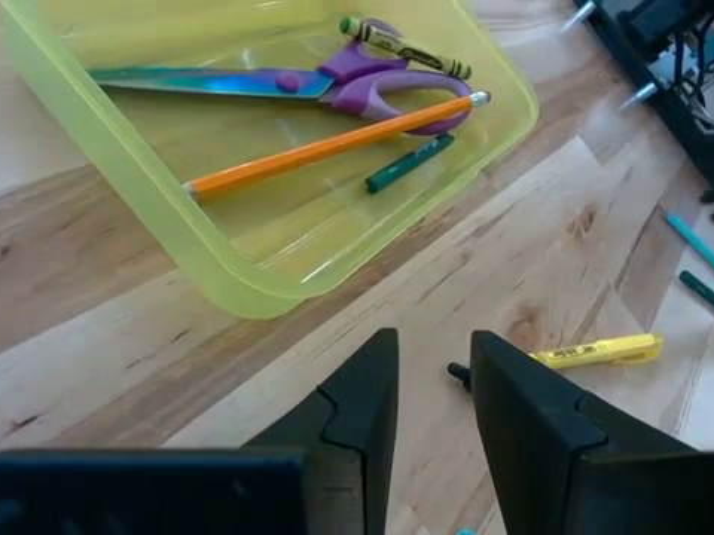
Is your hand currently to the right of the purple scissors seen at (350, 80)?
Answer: yep
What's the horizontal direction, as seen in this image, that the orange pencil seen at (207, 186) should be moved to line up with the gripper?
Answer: right
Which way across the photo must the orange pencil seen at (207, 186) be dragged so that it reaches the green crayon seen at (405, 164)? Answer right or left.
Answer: right
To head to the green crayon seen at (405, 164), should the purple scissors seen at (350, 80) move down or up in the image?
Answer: down
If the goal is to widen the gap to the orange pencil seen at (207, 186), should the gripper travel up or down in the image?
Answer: down
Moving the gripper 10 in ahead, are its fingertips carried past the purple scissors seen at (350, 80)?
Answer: yep
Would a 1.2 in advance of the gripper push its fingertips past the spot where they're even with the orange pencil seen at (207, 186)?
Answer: nope
